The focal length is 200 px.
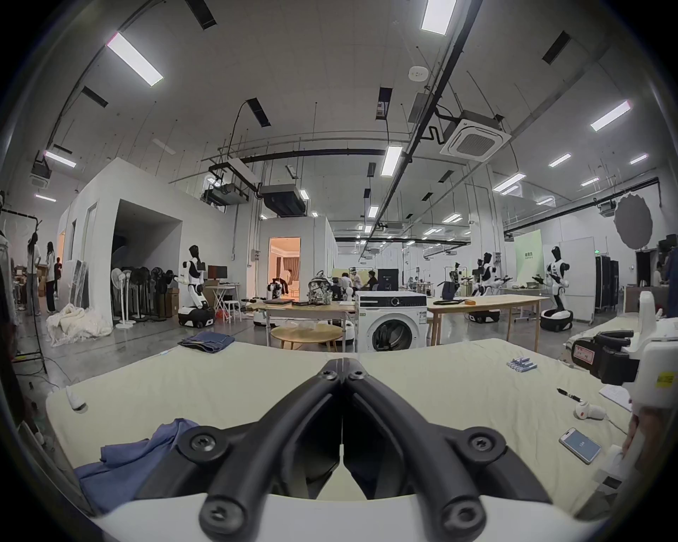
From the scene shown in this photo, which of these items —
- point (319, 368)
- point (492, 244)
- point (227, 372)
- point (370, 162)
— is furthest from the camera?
point (370, 162)

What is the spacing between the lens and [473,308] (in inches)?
62.22

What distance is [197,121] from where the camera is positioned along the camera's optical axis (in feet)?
12.198

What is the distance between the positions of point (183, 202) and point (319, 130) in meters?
4.276

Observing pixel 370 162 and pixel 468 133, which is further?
pixel 370 162

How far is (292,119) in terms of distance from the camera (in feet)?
14.680

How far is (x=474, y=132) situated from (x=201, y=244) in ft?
21.751

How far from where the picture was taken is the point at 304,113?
4.271m

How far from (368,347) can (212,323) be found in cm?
325.6

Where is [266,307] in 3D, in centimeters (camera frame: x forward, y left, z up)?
(169.1, 64.6, -32.2)

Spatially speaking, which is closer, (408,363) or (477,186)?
(408,363)

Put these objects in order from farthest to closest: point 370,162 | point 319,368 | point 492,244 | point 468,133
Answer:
point 370,162 → point 492,244 → point 468,133 → point 319,368

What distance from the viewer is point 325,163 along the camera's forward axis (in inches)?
271.57

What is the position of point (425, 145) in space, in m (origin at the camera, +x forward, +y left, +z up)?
(5.361, -2.820, 4.111)

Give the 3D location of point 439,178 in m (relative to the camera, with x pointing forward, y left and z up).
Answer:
(7.341, -4.295, 3.976)

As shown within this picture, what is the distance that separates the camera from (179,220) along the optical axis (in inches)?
152.31

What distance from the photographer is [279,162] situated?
6.637 meters

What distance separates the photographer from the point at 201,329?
301.3 centimetres

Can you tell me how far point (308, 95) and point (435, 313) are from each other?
5321 mm

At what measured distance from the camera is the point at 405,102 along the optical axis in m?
3.707

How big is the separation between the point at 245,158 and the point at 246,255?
3.072 meters

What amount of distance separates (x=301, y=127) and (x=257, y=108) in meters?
1.419

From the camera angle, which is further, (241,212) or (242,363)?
(241,212)
